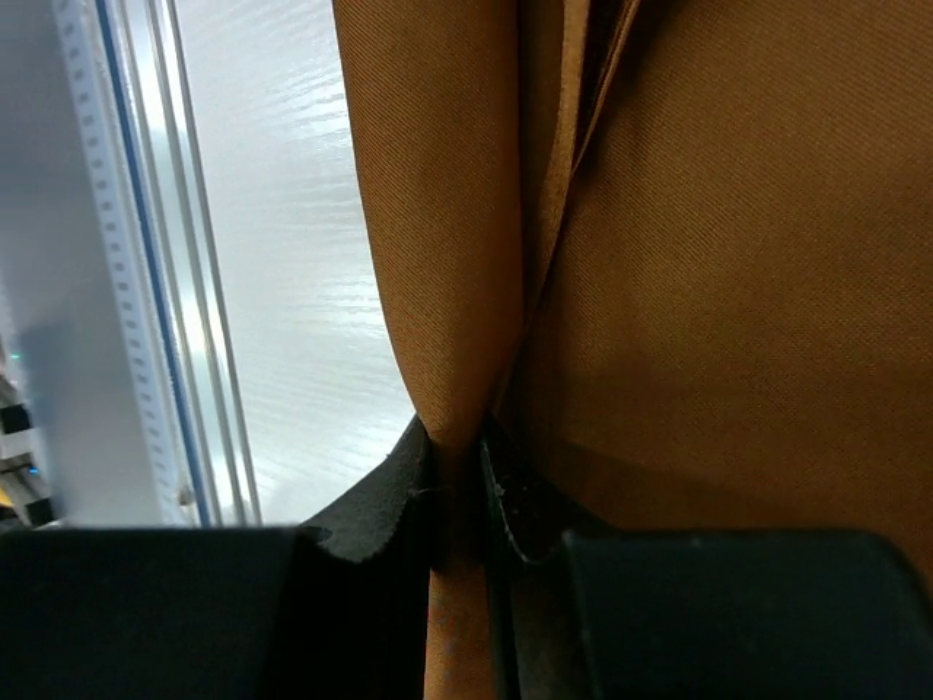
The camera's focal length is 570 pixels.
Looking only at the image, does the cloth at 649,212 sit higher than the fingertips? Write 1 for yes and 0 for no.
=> 1.
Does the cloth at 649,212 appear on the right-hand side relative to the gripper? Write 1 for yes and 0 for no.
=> 1
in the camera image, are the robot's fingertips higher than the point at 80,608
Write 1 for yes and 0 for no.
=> 1.
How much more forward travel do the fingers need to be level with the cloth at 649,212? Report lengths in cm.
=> 0.9 cm more.
